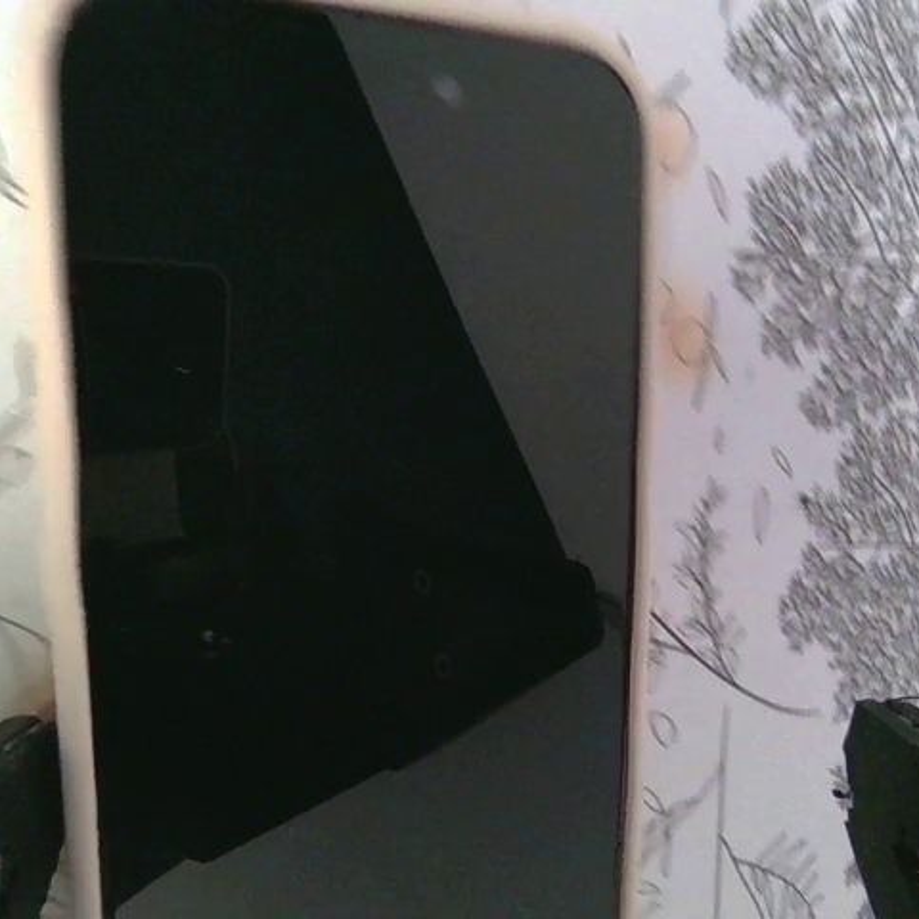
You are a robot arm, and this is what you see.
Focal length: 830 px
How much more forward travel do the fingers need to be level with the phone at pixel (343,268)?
Approximately 3.2 cm.

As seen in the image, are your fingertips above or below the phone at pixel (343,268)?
Below.

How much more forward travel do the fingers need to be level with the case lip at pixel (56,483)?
Approximately 1.1 cm.

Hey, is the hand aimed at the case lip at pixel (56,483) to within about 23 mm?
No.

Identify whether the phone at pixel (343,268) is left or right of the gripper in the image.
Left!

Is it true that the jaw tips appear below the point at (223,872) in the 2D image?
No.

